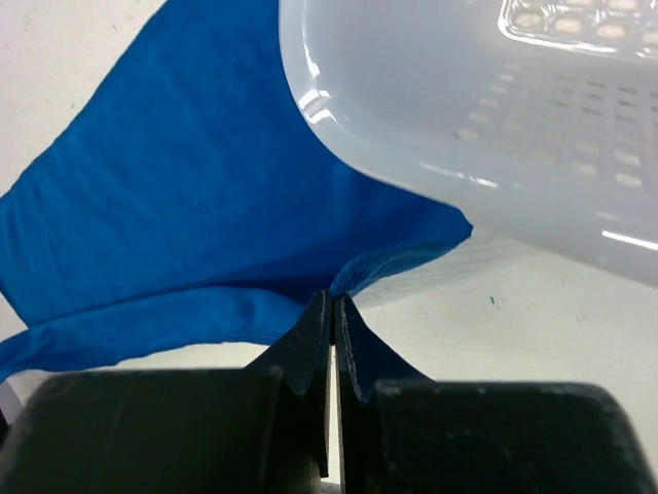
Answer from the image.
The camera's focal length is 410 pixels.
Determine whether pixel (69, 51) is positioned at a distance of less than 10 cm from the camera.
no
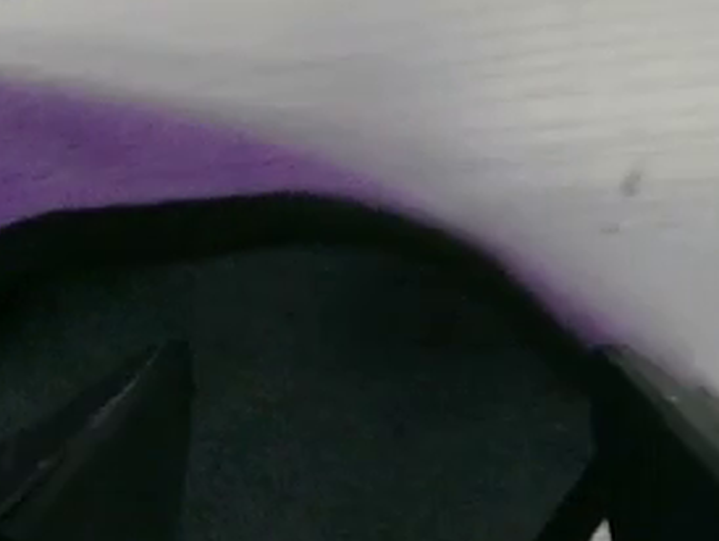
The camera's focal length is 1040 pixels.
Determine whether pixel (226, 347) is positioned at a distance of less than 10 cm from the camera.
no
